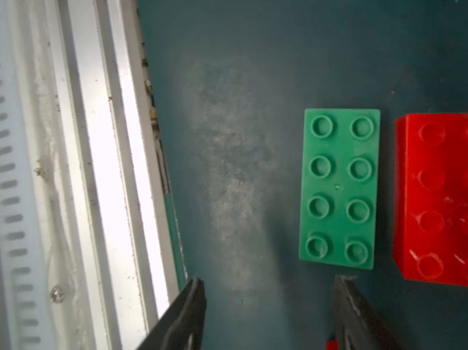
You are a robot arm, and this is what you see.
At full length, the green brick at (x=339, y=187) measures close to 2.5 in.
From the image, the width of the green brick at (x=339, y=187) is estimated at 1.2 in.
The red brick at (x=446, y=199) appears at a camera distance of 3.8 in.
From the red brick at (x=446, y=199) to the green brick at (x=339, y=187) it is 1.5 in.
